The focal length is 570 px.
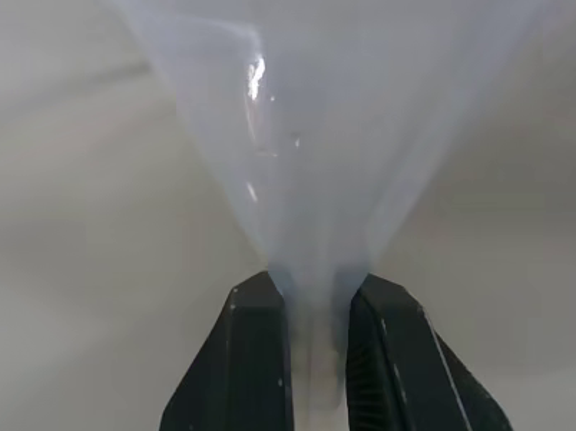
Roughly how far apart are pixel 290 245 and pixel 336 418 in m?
0.032

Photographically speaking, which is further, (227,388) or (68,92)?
(68,92)

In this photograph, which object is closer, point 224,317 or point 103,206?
point 224,317

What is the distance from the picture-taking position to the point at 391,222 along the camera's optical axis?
9.5 centimetres

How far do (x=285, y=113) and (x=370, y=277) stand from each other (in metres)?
0.028

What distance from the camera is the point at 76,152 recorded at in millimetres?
106

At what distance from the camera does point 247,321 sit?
7.4cm

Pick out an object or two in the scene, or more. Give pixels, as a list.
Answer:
- funnel (333, 120)

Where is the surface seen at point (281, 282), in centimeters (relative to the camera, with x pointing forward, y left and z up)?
(8.5, 0.1, -1.0)

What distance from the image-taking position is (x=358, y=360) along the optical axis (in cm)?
7.8

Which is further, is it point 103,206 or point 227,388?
point 103,206

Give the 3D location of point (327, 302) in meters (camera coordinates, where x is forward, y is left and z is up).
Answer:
(0.085, -0.006, -0.013)

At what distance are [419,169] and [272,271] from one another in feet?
0.095

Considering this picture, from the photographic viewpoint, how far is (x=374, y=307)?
77 mm

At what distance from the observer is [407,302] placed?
0.258 feet

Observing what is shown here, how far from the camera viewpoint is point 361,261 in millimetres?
94

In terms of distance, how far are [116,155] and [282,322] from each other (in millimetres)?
51

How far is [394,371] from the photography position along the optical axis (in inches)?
2.61
